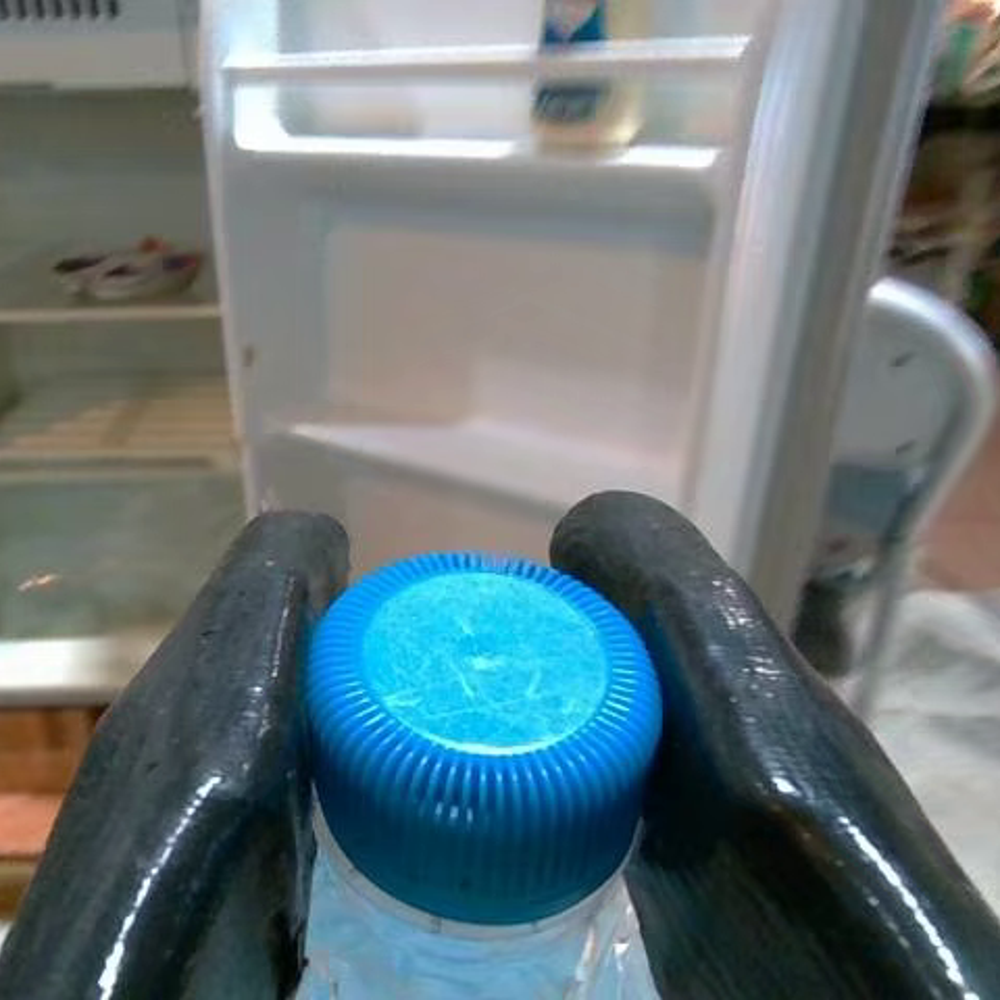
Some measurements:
### So how far away from us is the blue cap in this picture, in mm? Number only.
67

### Grasp planning: width of the blue cap, in mm? Number only.
27

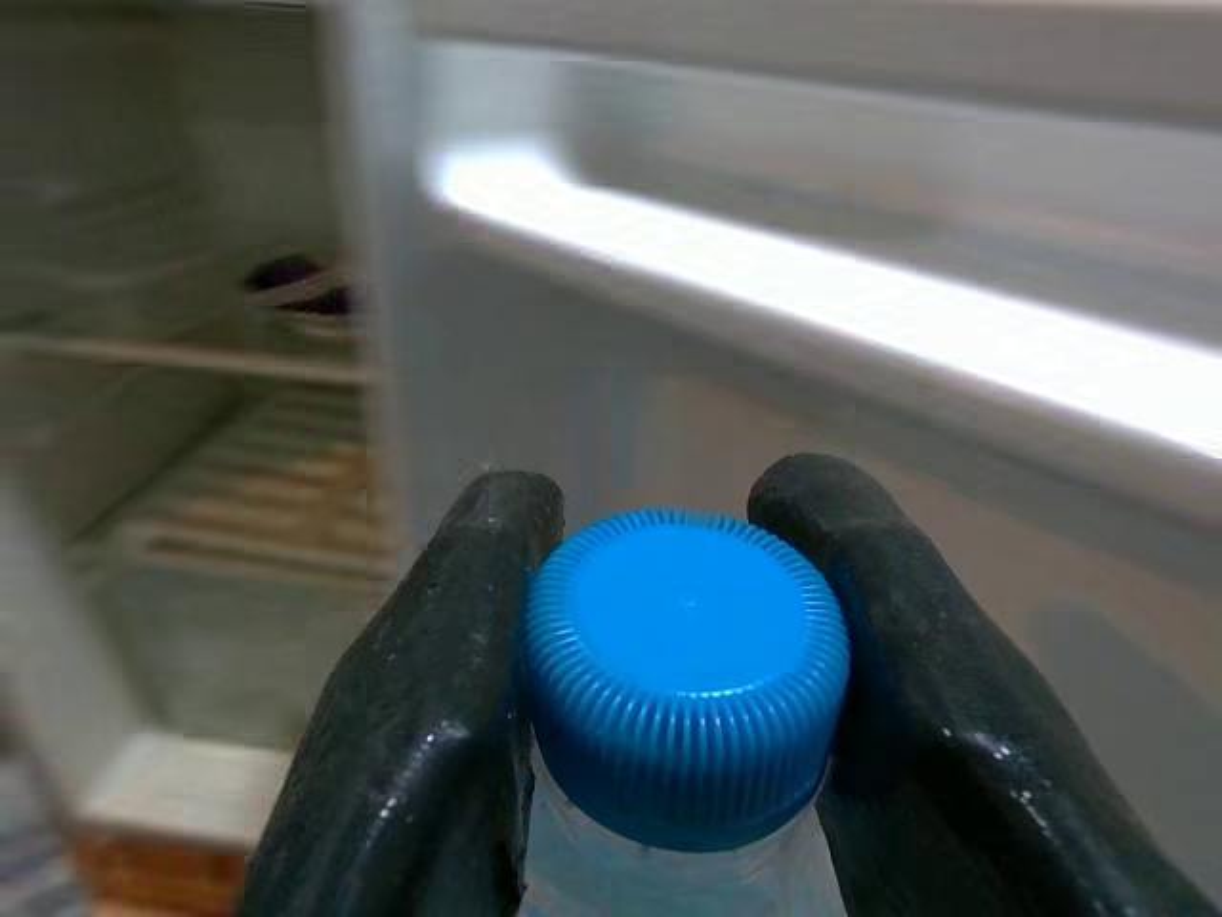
### So how far away from us is the blue cap in this picture, in mm? Number only.
66

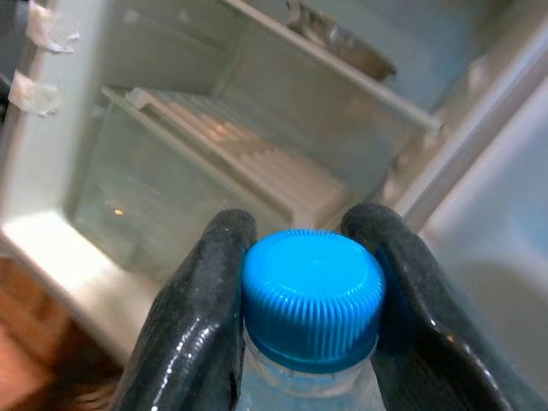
### So how far away from us is the blue cap in this picture, in mm? Number only.
66

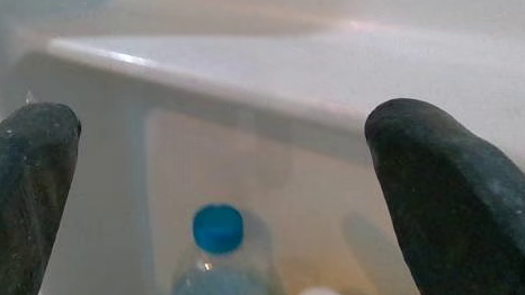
### So how far away from us is the blue cap in this picture, in mm? Number only.
262

